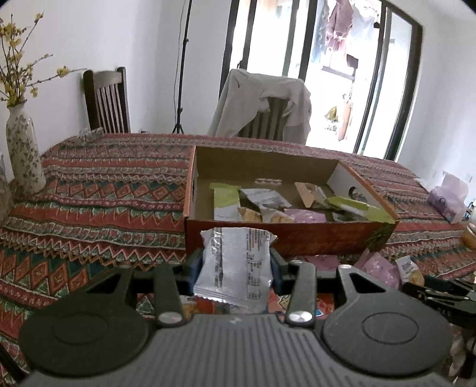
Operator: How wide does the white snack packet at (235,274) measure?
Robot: 3.8 cm.
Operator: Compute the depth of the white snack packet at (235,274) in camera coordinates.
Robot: 11.7 cm.
